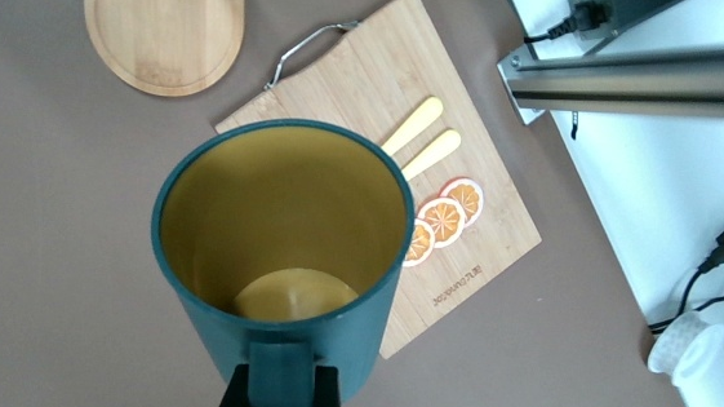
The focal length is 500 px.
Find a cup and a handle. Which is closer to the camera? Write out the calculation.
Cup: at (281, 222), depth ≈ 20.6 cm
Handle: at (345, 26), depth ≈ 49.0 cm
Comparison: 20.6 < 49.0
Closer: cup
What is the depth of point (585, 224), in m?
0.629
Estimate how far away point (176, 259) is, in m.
0.162
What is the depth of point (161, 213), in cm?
15.2
